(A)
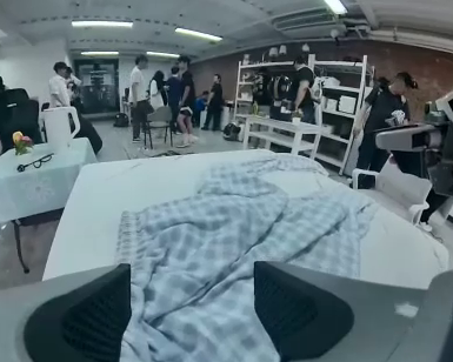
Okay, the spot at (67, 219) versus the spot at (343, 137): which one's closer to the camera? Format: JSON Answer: {"value": "spot at (67, 219)"}
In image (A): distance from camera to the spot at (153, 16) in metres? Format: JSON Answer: {"value_m": 2.92}
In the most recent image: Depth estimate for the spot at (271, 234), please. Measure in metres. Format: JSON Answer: {"value_m": 0.28}
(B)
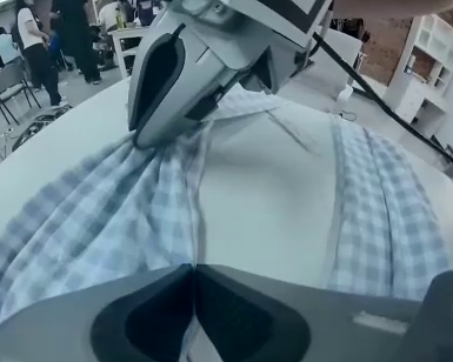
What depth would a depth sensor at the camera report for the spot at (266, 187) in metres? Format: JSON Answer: {"value_m": 0.16}
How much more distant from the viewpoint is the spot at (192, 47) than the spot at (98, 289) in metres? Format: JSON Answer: {"value_m": 0.04}
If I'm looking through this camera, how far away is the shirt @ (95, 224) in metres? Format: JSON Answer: {"value_m": 0.11}
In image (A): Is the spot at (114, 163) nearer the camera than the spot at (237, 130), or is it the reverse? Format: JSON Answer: {"value": "spot at (114, 163)"}
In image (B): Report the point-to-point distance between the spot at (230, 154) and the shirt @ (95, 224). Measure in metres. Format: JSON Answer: {"value_m": 0.14}
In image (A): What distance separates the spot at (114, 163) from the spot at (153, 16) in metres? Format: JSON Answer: {"value_m": 4.62}
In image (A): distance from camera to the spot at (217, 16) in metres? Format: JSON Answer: {"value_m": 3.10}
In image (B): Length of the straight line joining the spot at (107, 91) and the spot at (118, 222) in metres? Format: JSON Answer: {"value_m": 0.29}
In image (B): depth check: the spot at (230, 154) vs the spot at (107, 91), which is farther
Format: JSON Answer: {"value": "spot at (107, 91)"}
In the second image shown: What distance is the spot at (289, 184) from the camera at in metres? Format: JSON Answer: {"value_m": 0.17}
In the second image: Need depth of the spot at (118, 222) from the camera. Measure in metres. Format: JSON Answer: {"value_m": 0.12}
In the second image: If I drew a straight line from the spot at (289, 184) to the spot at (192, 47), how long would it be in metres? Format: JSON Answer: {"value_m": 0.14}
